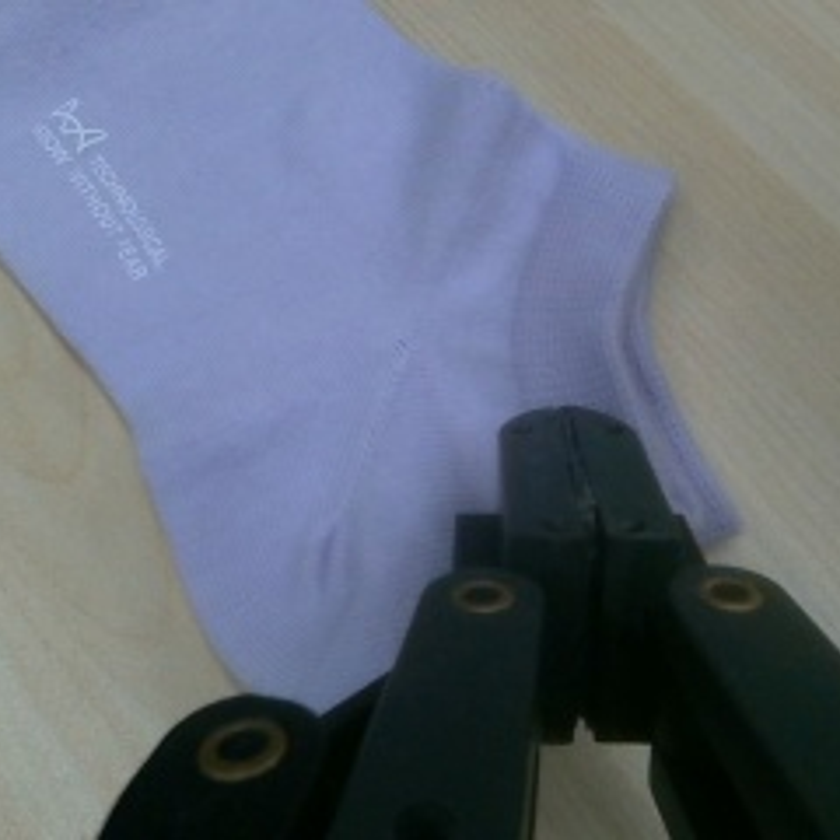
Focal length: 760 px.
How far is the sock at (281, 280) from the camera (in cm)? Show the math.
True span ≈ 8.9 cm
Edges: (111, 391), (537, 116)
Apparent span = √((537 - 111)² + (391 - 116)²) = 507 px
Depth = focal length · true span / apparent span = 760 · 8.9 / 507 = 13.3 cm
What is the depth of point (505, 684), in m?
0.06
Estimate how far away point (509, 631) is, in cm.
6.1
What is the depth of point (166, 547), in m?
0.12
